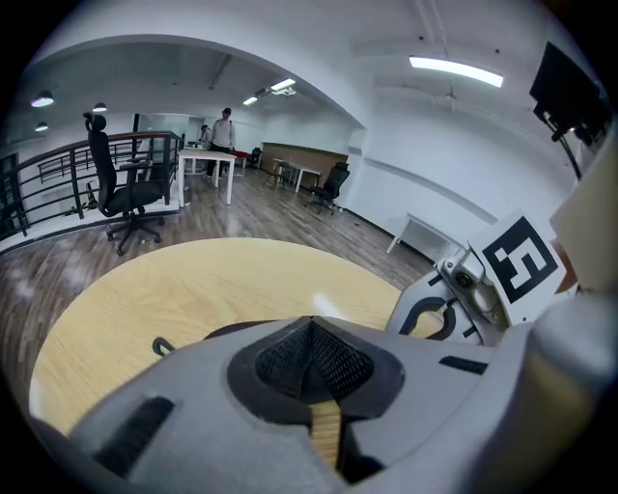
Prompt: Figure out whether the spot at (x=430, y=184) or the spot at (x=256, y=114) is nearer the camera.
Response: the spot at (x=430, y=184)

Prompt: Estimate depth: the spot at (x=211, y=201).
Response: 208 cm

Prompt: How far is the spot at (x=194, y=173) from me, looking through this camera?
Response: 314 cm

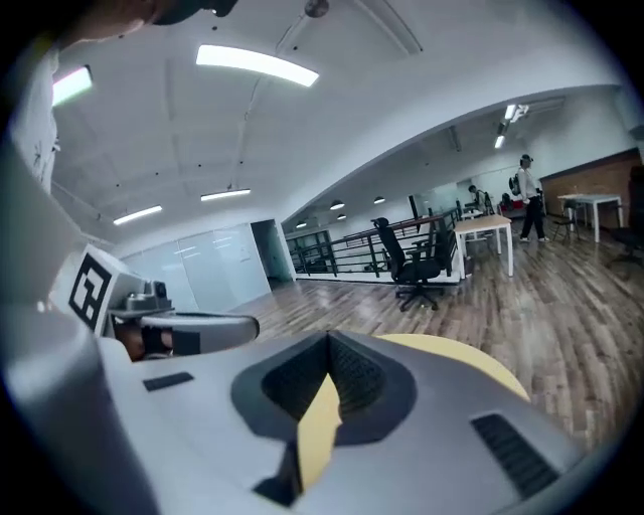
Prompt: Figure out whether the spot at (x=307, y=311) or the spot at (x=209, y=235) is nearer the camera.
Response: the spot at (x=307, y=311)

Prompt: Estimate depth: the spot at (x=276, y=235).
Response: 491 cm

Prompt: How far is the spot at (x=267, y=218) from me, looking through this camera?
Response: 482 cm

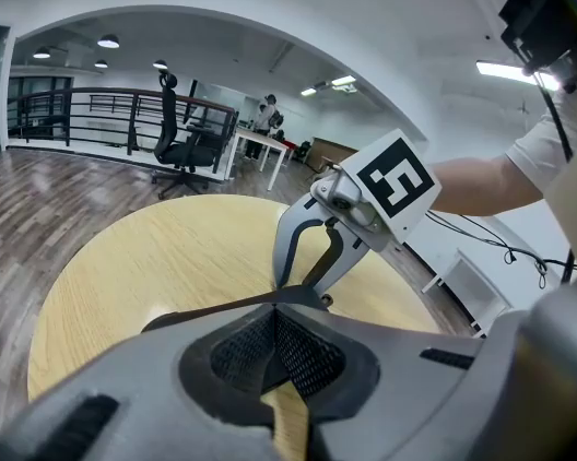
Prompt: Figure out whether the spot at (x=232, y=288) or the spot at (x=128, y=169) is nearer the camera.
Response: the spot at (x=232, y=288)

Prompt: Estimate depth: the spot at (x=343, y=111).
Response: 504 cm

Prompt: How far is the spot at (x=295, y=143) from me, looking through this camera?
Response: 608 cm

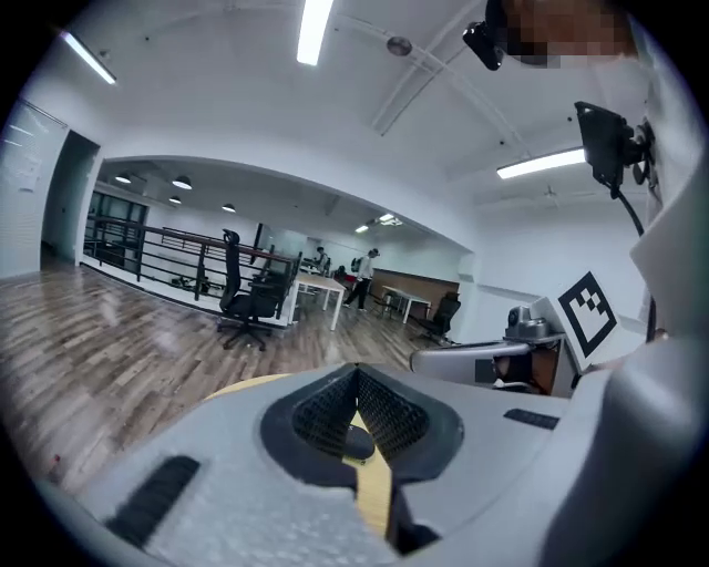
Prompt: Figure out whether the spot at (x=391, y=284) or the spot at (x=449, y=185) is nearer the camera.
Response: the spot at (x=449, y=185)

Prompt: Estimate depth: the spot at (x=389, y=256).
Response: 618 cm

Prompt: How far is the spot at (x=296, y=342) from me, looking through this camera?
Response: 202 cm

